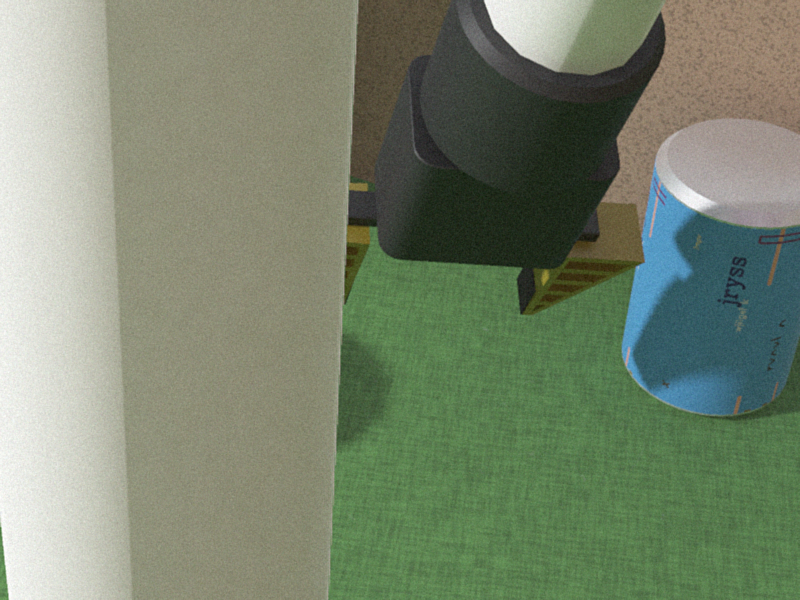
The vector from the spot at (462, 543) to the can at pixel (718, 269) has a length of 15 centimeters.
Depth-wise, of the spot at (209, 551) and the spot at (661, 90), the nearer is the spot at (209, 551).
The can at pixel (718, 269) appears at a camera distance of 56 centimeters.
From where the picture was taken, the spot at (683, 283) is about 57 centimeters away.
